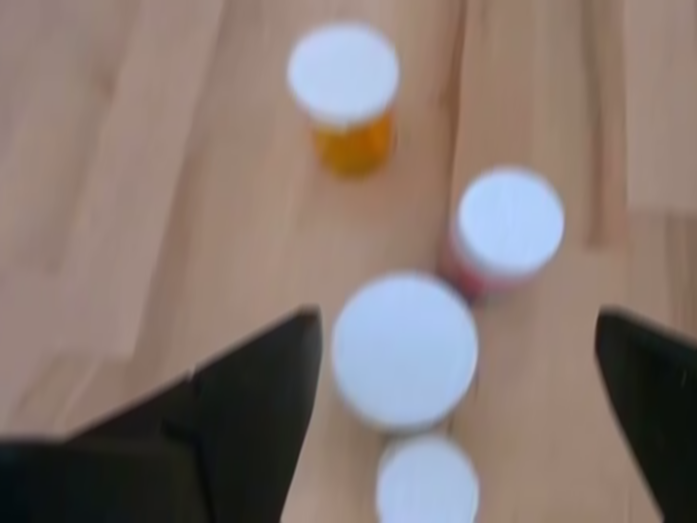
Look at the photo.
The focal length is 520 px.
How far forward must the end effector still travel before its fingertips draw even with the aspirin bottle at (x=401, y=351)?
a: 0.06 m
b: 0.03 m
b
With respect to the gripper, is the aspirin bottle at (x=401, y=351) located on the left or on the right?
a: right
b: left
b
